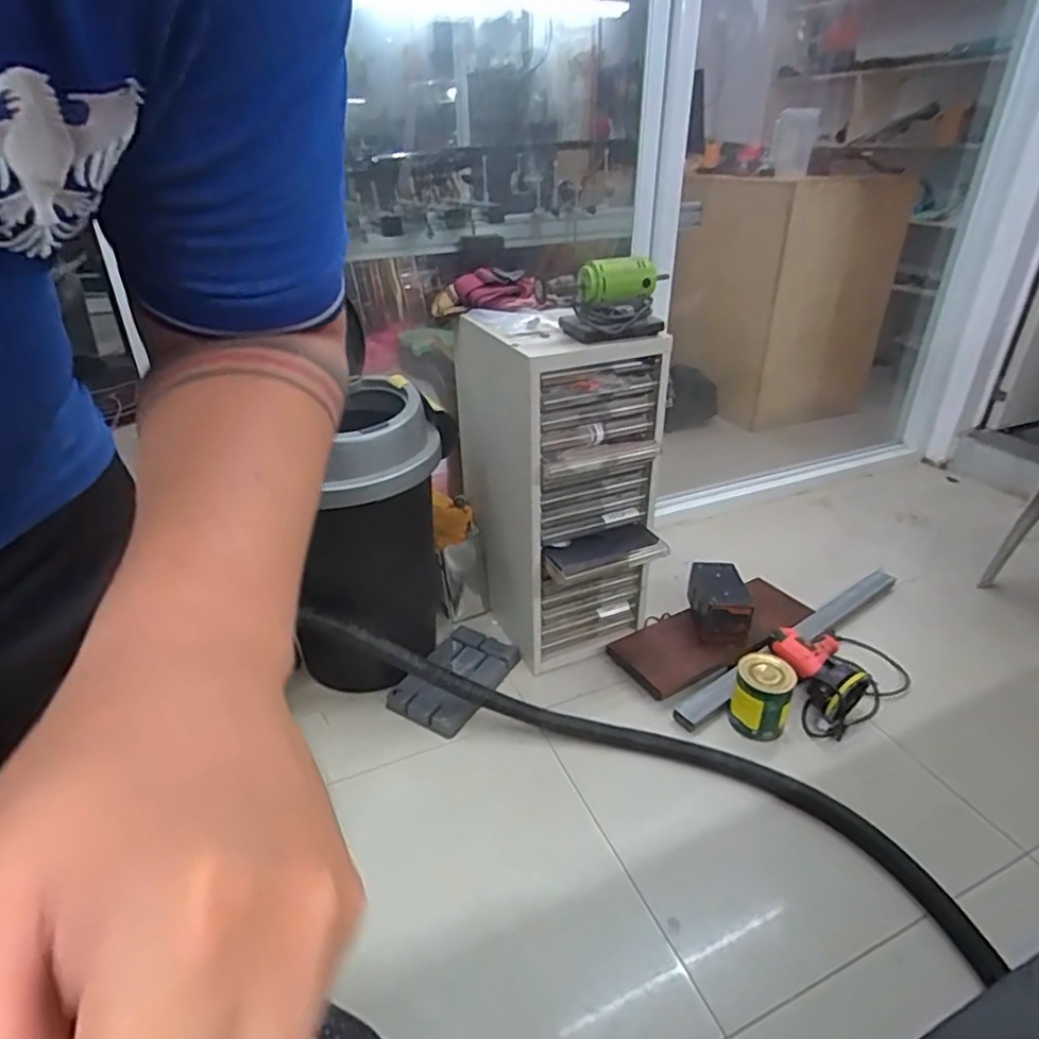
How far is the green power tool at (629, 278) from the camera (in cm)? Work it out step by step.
Edges: (576, 284), (669, 275)
Actual size parallel to the image plane ≈ 15.5 cm
Size in the image = √((669 − 576)² + (284 − 275)²) = 93 px
Focal length ≈ 640 px
Depth = focal length × actual size / size in the image = 640 × 15.5 / 93 = 106.7 cm
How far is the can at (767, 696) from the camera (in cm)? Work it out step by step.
Edges: (772, 654), (747, 738)
Actual size parallel to the image plane ≈ 17.2 cm
Size in the image = √((772 − 747)² + (738 − 654)²) = 88 px
Depth = focal length × actual size / size in the image = 640 × 17.2 / 88 = 125.1 cm
